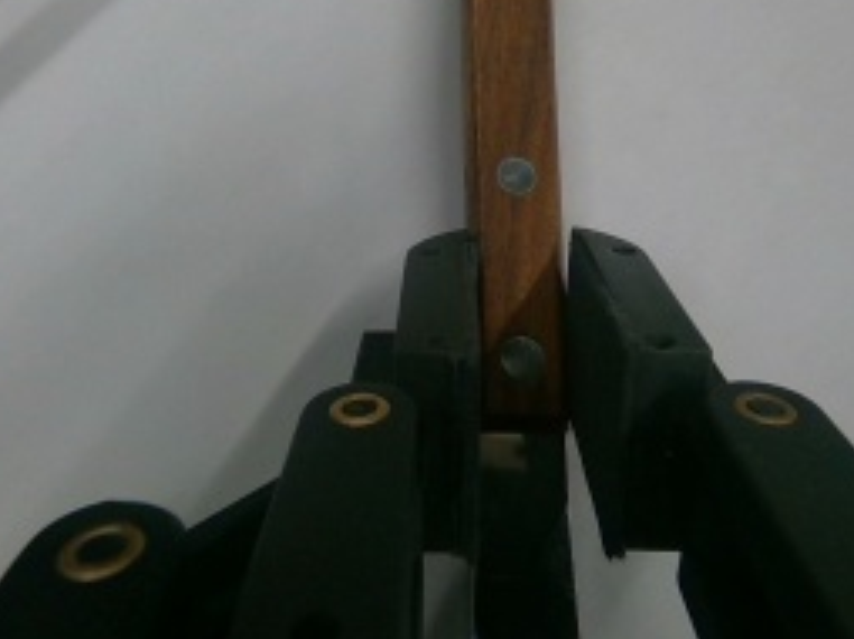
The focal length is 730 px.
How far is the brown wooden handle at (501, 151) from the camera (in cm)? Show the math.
Actual size ≈ 1.1 cm
Endpoints: (468, 153), (555, 149)
Apparent size = √((555 - 468)² + (153 - 149)²) = 87 px
Depth = focal length × actual size / apparent size = 730 × 1.1 / 87 = 9.2 cm
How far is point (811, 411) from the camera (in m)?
0.068
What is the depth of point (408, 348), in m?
0.072
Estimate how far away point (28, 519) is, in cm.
9.9
